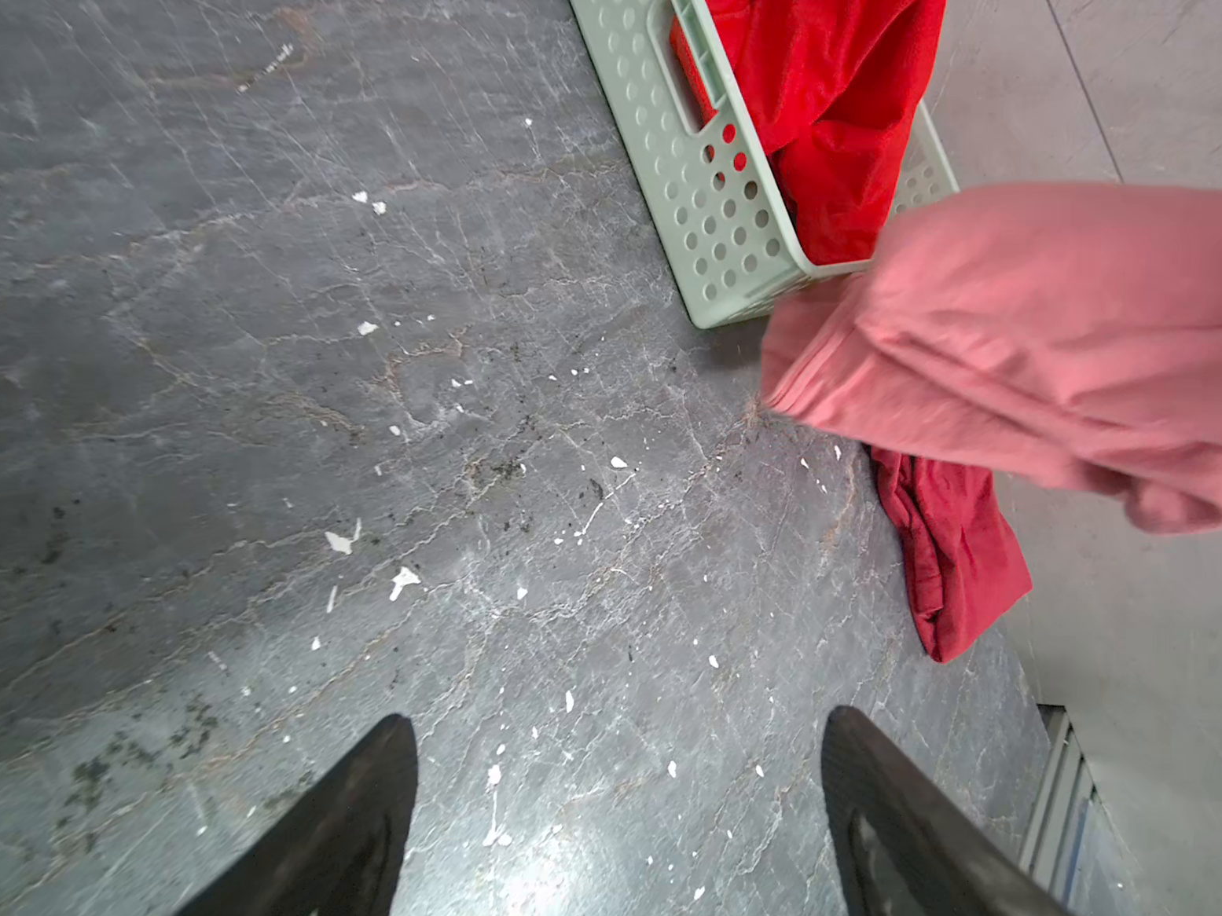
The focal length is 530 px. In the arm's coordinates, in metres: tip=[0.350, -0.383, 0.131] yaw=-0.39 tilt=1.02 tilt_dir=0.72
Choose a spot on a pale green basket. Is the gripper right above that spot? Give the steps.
Pale green basket: at (720, 214)
Where the gripper would land: (417, 725)
Offset right in the picture ≈ 0.108 m
Offset up in the picture ≈ 0.230 m
Picture right, in the arm's axes = (cos(yaw), sin(yaw)) = (cos(-0.39), sin(-0.39)) = (0.925, -0.380)
Picture up, in the arm's axes = (-sin(yaw), cos(yaw)) = (0.380, 0.925)
Move = offset right * picture right + offset up * picture up = 0.108 * (0.925, -0.380) + 0.230 * (0.380, 0.925) = (0.187, 0.172) m
New position = tip + move = (0.350, -0.383) + (0.187, 0.172) = (0.537, -0.211) m
Distance to move = sqrt(0.187^2 + 0.172^2) = 0.254 m
Lined up (within 0.02 m)? 0.254 >= 0.02, so no
